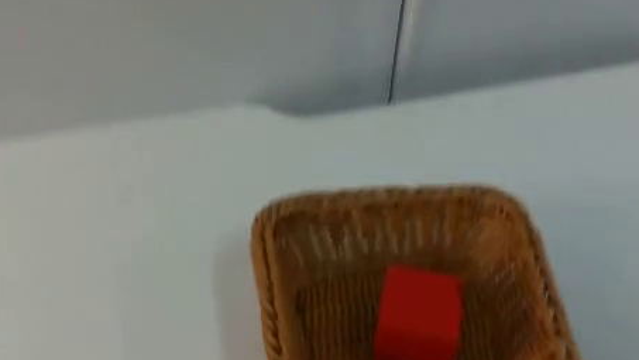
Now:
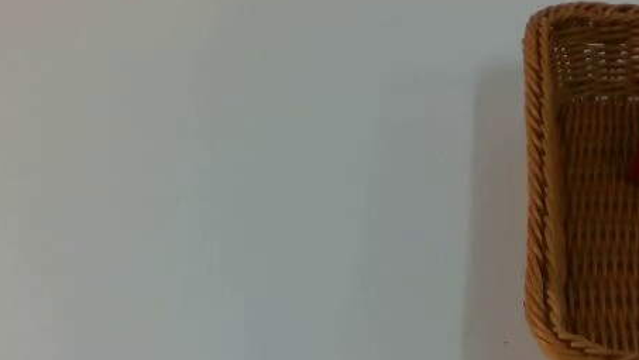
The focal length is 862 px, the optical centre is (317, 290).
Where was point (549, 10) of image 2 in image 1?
[271, 210]
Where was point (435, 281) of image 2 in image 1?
out of view
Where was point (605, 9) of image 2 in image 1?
[324, 198]
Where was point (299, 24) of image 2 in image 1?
[16, 215]
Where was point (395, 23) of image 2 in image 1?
[121, 200]
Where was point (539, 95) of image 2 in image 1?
[272, 315]
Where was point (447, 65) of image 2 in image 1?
[181, 247]
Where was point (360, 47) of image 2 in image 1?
[86, 236]
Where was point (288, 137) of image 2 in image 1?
out of view
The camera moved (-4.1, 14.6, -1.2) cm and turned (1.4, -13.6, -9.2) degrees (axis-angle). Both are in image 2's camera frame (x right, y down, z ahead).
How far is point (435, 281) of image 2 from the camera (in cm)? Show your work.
In image 1: out of view, so can't triangulate
Depth ≈ 50.7 cm
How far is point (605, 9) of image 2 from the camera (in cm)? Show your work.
In image 1: (324, 198)
Lens distortion: small
With the camera's turn undone = (324, 198) rotated by (-1.4, 13.6, 9.2) degrees = (545, 236)
Shift in y = 236 - 9 = 227 px
Pixels from centre = 236 - 290 = -54 px
Depth = (focal length × move down - pixels from centre × move ahead) / shift = (862 × 14.6 - (-54) × (-1.2)) / 227 = (12585.2 - 64.8) / 227 = 12520.4 / 227 = 55.2 cm
